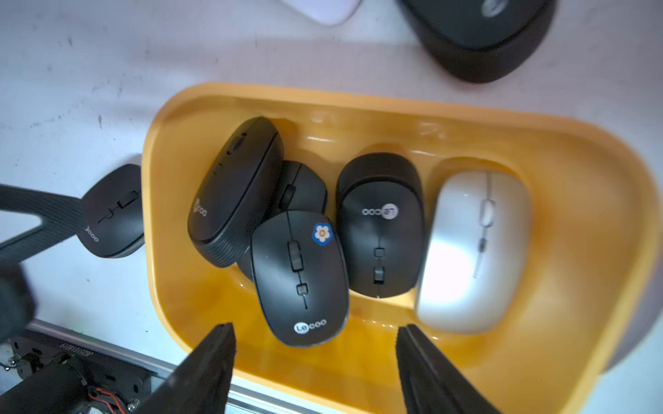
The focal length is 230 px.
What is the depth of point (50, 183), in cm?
23.5
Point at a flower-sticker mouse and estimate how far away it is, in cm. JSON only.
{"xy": [299, 276], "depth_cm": 14.4}
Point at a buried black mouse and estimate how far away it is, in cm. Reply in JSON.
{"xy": [301, 186], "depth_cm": 16.2}
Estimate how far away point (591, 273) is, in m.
0.11
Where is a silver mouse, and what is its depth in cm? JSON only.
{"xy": [473, 251], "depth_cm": 14.5}
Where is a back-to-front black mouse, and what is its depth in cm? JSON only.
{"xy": [380, 226], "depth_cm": 14.8}
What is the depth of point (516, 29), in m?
0.12
